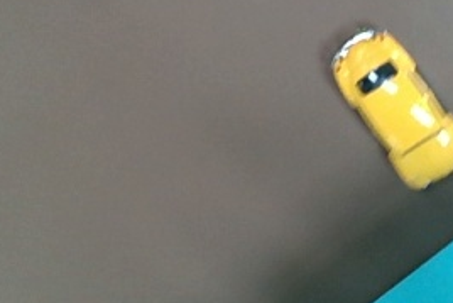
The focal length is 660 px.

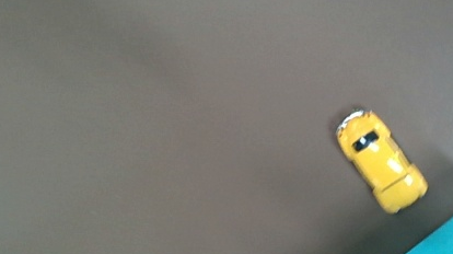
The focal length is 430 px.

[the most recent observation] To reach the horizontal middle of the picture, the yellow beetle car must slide left.
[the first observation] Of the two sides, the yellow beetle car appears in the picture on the right.
